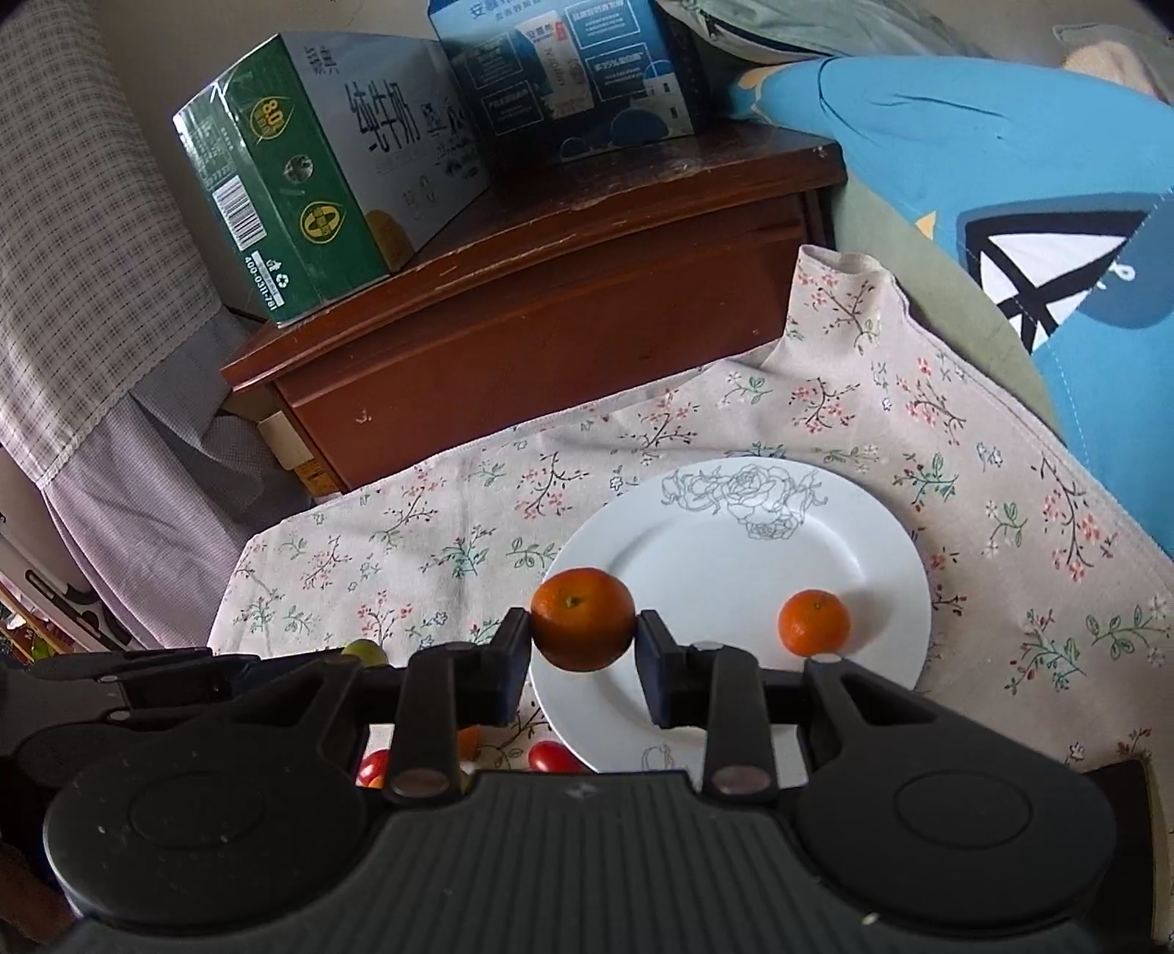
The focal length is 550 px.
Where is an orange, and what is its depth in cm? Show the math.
Position in the image: (584, 617)
Opposite edges: (578, 568), (589, 671)
Apparent size = √((589 − 578)² + (671 − 568)²) = 104 px
Actual size ≈ 2.8 cm
Depth = focal length × actual size / apparent size = 550 × 2.8 / 104 = 14.8 cm
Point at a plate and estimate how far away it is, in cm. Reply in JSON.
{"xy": [866, 542], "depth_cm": 25.3}
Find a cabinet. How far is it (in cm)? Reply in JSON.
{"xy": [558, 323], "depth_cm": 37.5}
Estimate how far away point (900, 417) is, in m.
0.296
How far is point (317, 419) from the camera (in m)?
0.417
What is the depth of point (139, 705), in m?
0.135
